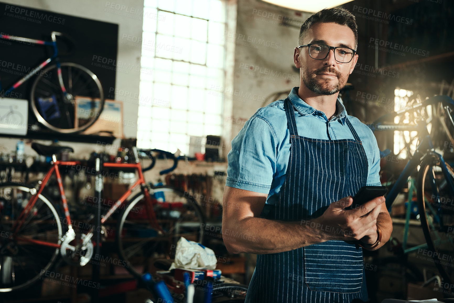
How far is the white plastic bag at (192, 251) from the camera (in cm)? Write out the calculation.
Opposite edges: (171, 264), (216, 264)
Actual span ≈ 24.0 cm
Span in pixels = 216 − 171 = 45 px
Focal length ≈ 350 px
Depth = focal length × actual span ÷ span in pixels = 350 × 24.0 ÷ 45 = 186.7 cm
